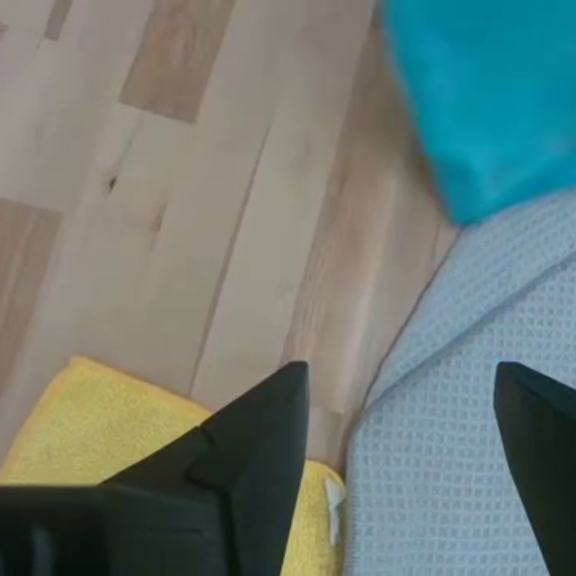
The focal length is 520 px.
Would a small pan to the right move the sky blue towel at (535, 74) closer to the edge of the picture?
No.
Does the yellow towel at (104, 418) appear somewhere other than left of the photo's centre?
No.
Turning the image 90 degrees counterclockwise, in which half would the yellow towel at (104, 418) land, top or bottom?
Bottom.
